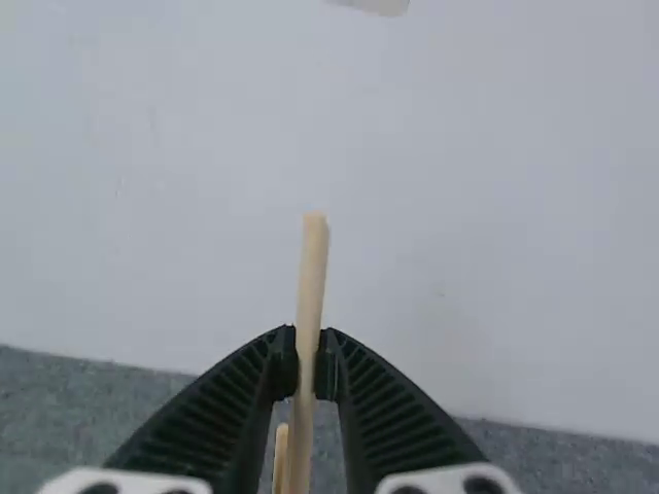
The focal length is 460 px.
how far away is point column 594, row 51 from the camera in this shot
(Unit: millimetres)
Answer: 288
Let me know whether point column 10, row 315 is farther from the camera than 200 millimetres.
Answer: Yes.
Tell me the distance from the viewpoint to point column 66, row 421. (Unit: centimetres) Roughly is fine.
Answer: 37
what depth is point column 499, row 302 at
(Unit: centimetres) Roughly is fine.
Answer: 38
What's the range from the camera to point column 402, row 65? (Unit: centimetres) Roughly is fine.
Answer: 30
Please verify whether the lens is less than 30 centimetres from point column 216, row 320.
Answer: No.
